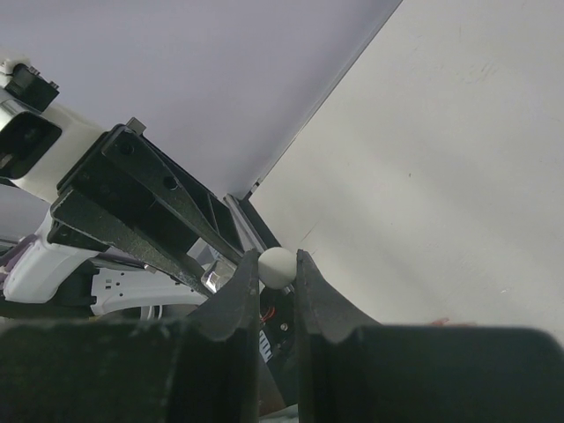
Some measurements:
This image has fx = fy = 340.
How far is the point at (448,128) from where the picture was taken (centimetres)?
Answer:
56.3
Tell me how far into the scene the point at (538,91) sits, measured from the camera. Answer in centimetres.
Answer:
49.1
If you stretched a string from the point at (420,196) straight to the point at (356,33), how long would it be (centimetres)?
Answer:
46.4
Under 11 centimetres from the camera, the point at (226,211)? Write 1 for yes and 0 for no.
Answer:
0
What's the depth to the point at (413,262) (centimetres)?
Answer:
53.6
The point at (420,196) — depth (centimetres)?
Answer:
56.0
